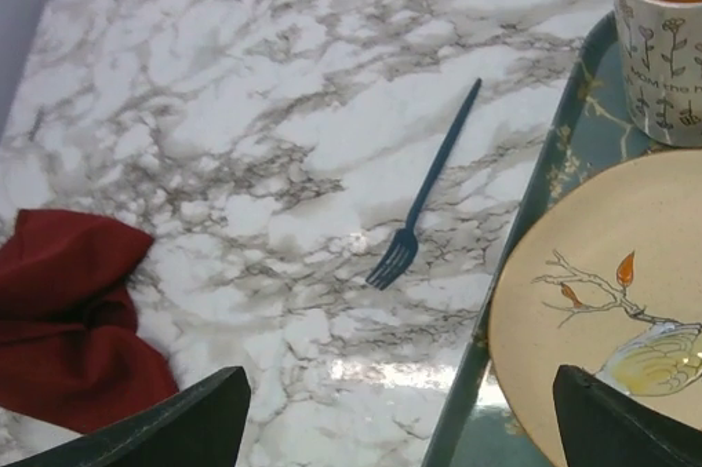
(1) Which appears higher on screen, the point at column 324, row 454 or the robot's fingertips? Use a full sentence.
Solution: The robot's fingertips are higher in the picture.
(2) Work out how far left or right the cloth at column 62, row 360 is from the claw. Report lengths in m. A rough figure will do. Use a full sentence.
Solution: Centering the tool tip on the cloth at column 62, row 360 calls for a sideways translation of 0.29 m left.
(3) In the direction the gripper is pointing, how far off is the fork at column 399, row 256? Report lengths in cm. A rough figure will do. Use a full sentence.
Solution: The gripper's remaining advance to be level with the fork at column 399, row 256 is 21 cm.
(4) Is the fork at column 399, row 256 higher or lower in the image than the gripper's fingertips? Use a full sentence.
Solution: The fork at column 399, row 256 is higher in the image.
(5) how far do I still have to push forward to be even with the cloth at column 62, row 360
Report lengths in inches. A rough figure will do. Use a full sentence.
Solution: Along the tool axis, the cloth at column 62, row 360 sits beyond the tool tip by 7 in.
